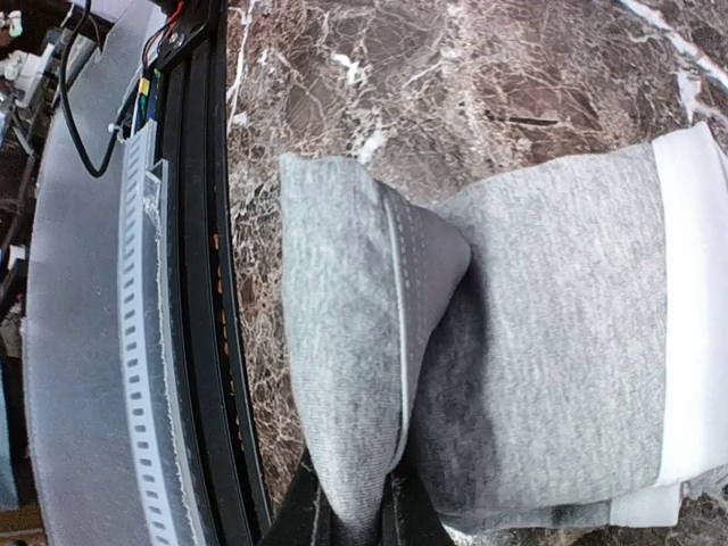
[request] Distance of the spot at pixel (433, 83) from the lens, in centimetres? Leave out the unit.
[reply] 13.9
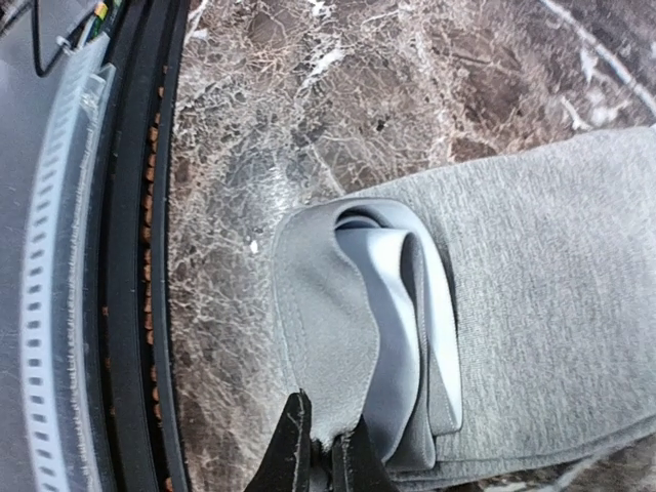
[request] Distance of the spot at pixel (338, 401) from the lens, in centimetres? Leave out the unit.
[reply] 7.4
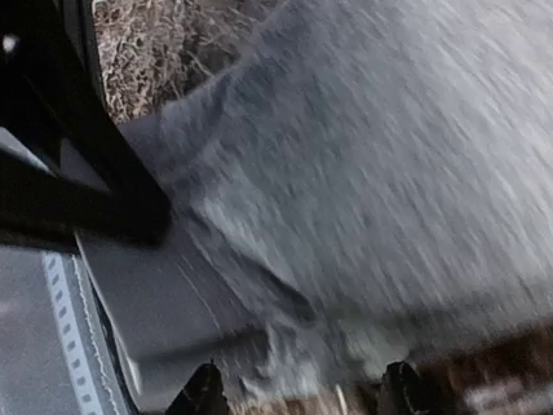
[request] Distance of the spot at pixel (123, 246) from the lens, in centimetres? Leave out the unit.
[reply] 11.2
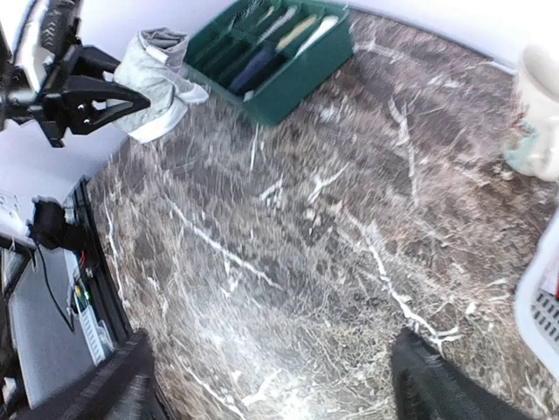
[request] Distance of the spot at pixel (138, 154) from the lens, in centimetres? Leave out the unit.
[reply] 60.1
